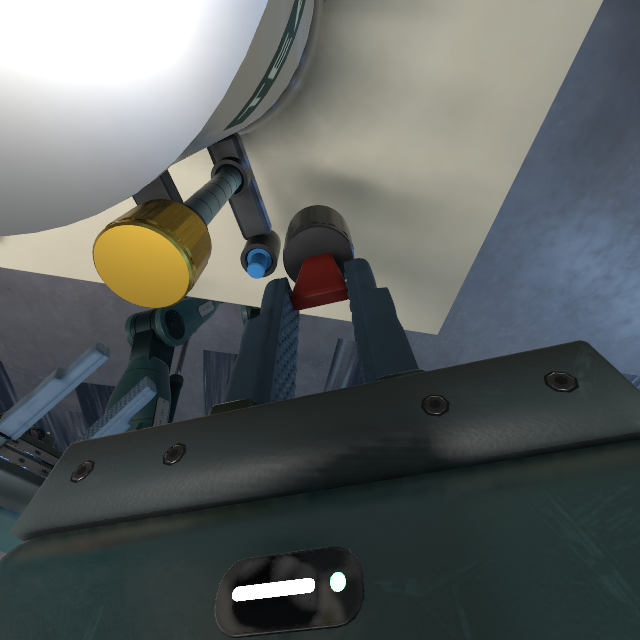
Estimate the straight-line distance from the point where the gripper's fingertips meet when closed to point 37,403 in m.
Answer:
0.21

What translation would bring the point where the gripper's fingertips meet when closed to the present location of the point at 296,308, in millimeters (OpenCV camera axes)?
(-10, 10, -10)

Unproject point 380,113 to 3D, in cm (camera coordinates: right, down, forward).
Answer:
(5.4, -18.6, 29.8)

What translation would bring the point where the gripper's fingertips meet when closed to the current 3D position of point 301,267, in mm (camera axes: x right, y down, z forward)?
(-9, -11, 10)

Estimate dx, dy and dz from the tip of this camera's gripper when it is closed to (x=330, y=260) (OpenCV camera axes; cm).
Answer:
(0.5, -1.4, 0.7)

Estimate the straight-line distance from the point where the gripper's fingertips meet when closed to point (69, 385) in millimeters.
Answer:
191

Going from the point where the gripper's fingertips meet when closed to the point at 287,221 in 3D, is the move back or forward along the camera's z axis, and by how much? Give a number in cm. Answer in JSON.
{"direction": "forward", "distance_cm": 20.0}

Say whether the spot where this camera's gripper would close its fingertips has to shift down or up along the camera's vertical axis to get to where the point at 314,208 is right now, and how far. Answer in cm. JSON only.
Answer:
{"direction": "up", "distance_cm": 4.6}

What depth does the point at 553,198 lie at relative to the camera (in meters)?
1.11

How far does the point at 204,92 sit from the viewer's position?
66mm

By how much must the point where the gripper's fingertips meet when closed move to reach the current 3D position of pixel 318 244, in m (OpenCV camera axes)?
(-0.001, -0.023, 0.014)

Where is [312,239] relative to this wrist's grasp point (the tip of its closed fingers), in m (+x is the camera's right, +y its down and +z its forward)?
(-0.004, -0.025, 0.012)

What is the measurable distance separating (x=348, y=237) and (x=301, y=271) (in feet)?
0.11

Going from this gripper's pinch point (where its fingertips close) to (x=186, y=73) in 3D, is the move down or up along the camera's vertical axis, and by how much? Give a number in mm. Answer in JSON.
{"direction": "up", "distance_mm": 32}

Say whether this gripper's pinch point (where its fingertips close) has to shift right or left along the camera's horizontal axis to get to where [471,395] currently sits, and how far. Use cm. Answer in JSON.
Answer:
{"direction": "right", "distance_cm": 2.6}

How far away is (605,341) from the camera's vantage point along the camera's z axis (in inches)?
57.43

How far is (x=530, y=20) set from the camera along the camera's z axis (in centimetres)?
26.3

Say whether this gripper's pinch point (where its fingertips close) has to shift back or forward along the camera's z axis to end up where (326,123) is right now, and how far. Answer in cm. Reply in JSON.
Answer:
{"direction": "forward", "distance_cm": 15.0}

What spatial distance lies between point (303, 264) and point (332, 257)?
1.5 centimetres

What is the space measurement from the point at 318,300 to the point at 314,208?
0.07 m
